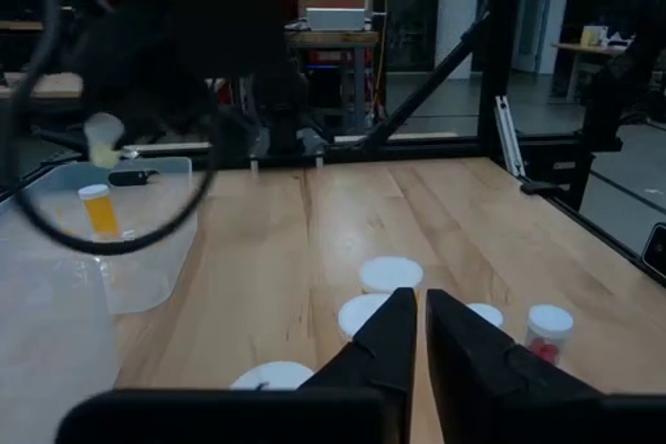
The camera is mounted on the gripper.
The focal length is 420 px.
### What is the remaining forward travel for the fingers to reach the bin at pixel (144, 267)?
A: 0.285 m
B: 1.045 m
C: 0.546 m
A

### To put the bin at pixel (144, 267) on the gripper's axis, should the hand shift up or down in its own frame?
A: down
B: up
A

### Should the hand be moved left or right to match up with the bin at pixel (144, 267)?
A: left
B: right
A

